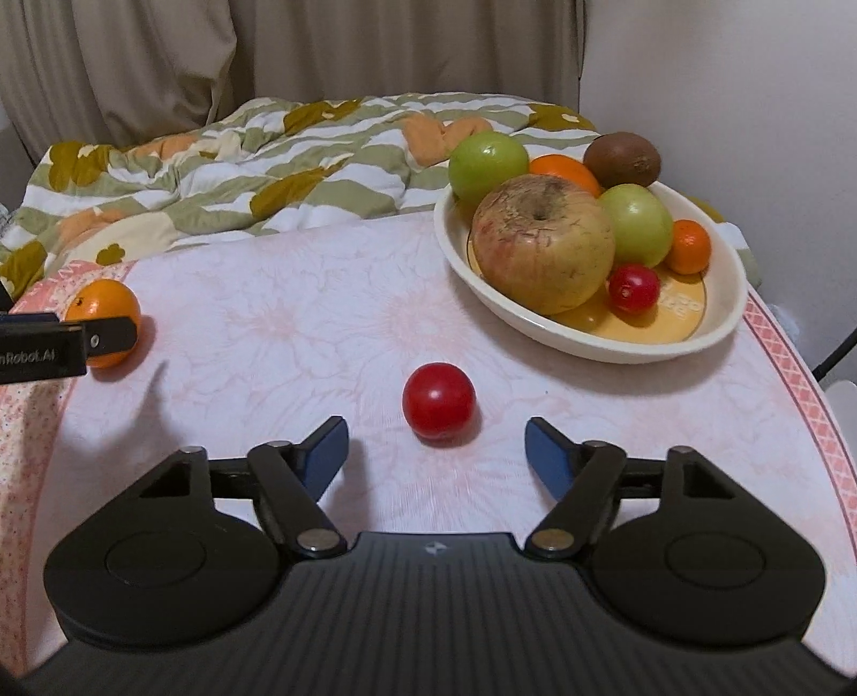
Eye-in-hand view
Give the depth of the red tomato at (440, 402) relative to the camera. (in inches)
Its depth is about 6 in.
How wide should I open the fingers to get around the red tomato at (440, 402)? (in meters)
Something like 0.03 m.
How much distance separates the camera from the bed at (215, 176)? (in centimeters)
Somewhere near 72 cm.
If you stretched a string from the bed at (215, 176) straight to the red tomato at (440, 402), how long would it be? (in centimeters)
About 81 cm apart.
